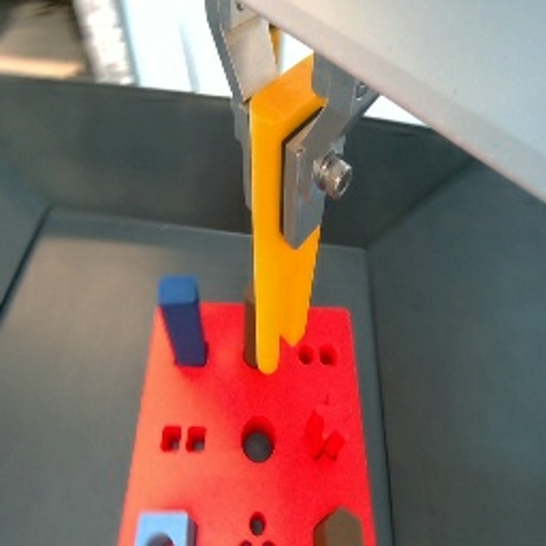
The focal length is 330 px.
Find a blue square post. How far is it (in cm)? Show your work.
Location: (180, 297)
Edge pixels: (168, 323), (199, 319)
Apparent size = sqrt((199 - 168)**2 + (323 - 319)**2) = 31 px
Physical size ~ 2.9 cm
Distance = focal length * physical size / apparent size = 330 * 2.9 / 31 = 30.9 cm
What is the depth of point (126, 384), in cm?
39.9
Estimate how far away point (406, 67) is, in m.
0.070
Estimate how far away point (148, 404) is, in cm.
34.2
